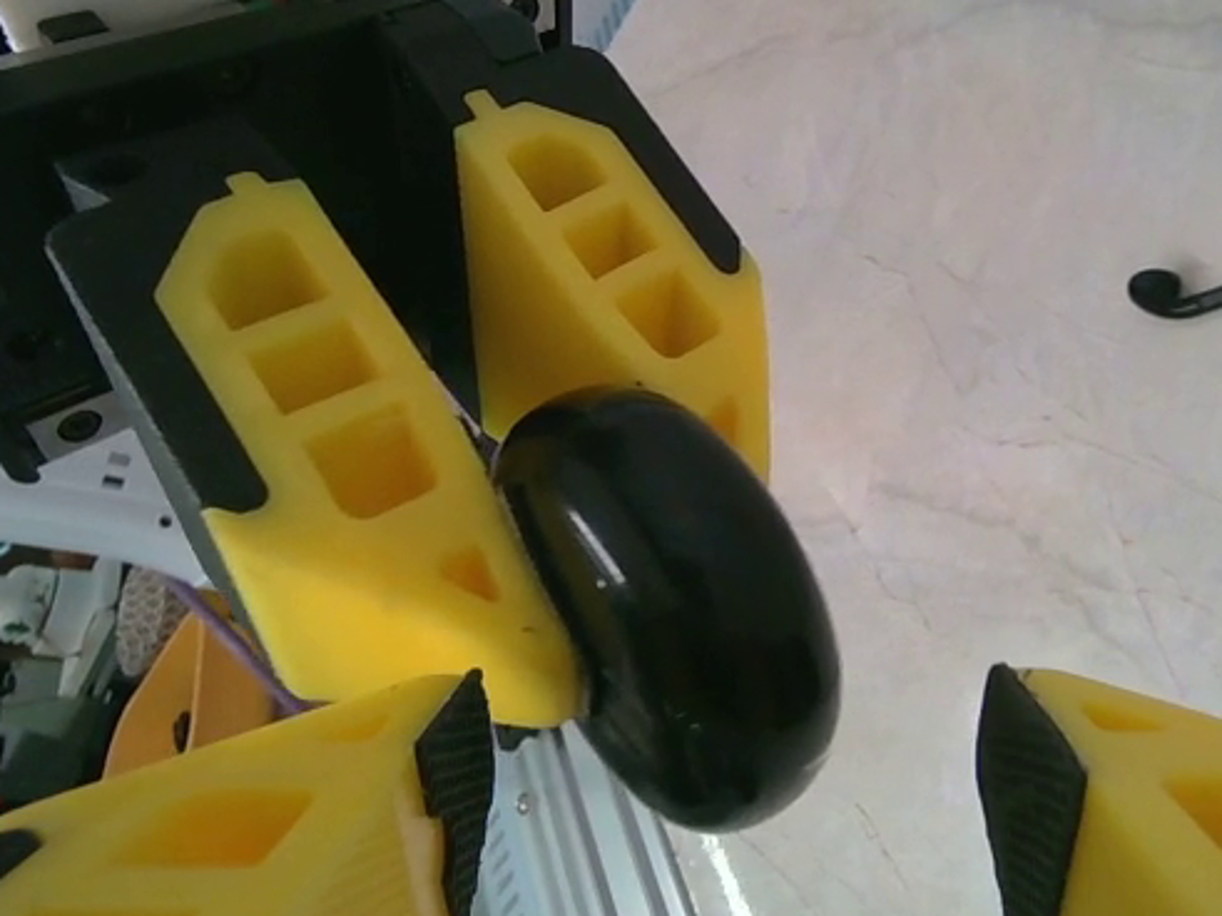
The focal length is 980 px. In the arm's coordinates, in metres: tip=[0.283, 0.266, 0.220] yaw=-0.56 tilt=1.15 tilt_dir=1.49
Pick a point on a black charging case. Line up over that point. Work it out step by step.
Black charging case: pixel (680, 613)
Spot straight below the gripper: (733, 723)
Error right in the image ≈ 0.005 m (as if seen from straight overhead; perspective puts the point's pixel left of the landing spot)
Error up in the image ≈ 0.008 m
Image right, in the arm's axes = (cos(yaw), sin(yaw)) = (cos(-0.56), sin(-0.56)) = (0.847, -0.531)
Image up, in the arm's axes = (-sin(yaw), cos(yaw)) = (0.531, 0.847)
Move = error right × image right + error up × image up = 0.005 × (0.847, -0.531) + 0.008 × (0.531, 0.847) = (0.008, 0.004) m
New position = tip + move = (0.283, 0.266) + (0.008, 0.004) = (0.291, 0.270) m
Distance to move = √(0.008² + 0.004²) = 0.009 m
Lined up to begin with (within 0.02 m)? 0.009 < 0.02, so yes
